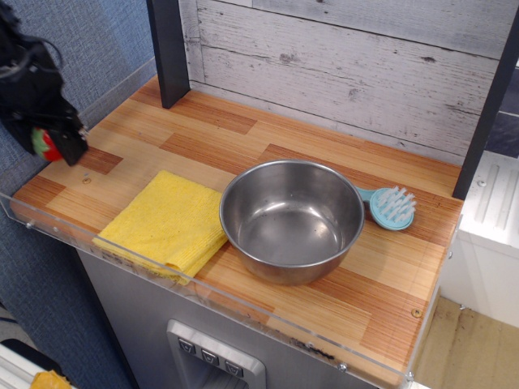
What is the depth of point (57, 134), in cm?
43.1
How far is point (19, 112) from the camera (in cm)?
42.9
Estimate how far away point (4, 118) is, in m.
0.452
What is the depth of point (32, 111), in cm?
42.6
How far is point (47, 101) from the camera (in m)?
0.432
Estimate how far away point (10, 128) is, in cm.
46.0
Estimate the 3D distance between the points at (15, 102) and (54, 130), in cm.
3.9
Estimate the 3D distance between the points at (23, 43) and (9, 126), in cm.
8.5
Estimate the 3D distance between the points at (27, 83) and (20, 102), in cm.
1.8
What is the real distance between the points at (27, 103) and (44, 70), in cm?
3.3
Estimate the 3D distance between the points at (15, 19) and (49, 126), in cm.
9.3
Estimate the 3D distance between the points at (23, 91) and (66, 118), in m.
0.040
